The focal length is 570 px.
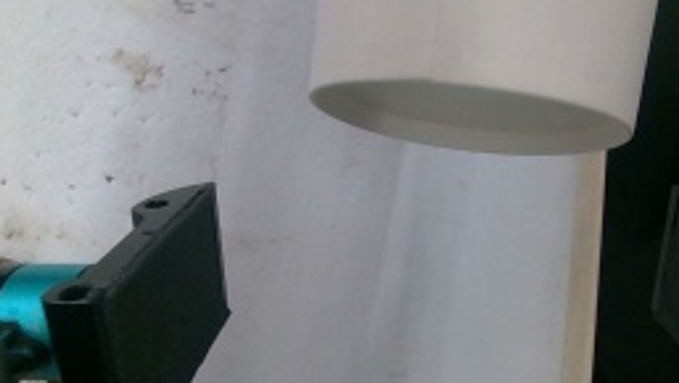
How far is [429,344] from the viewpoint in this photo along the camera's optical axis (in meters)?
0.21

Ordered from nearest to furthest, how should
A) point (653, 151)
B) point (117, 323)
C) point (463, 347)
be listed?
point (117, 323), point (463, 347), point (653, 151)

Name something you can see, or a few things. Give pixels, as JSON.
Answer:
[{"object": "cup", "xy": [490, 14]}]

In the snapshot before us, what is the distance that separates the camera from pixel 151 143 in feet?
0.73

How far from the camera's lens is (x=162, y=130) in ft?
0.74

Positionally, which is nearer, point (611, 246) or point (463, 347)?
point (463, 347)

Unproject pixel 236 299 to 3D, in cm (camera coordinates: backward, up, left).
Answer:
(-21.1, -4.0, 3.7)

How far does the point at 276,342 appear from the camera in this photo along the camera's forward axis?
208 mm

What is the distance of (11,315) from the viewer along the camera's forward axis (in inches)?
3.15

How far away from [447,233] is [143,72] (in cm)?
13.3

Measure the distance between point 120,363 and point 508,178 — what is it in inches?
6.87

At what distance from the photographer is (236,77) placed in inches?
8.98

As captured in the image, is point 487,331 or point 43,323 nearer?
point 43,323

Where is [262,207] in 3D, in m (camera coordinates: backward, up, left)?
(-0.218, -0.006, 0.028)

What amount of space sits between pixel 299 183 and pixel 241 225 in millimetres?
27

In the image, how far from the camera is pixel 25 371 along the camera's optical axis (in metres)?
0.08

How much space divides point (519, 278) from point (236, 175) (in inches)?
4.47

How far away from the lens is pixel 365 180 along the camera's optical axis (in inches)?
8.63
